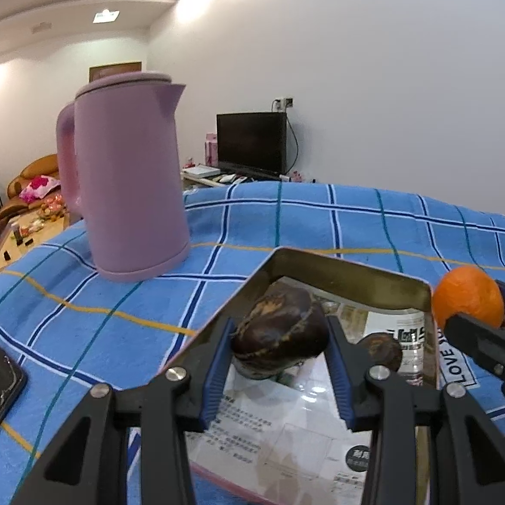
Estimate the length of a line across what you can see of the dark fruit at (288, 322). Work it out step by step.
Real size ≈ 4.2 cm
Edges: (231, 350), (323, 306)
Apparent size = √((323 - 231)² + (350 - 306)²) = 102 px
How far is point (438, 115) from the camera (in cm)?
102.9
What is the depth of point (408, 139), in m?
1.206
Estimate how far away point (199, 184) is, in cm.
211.9
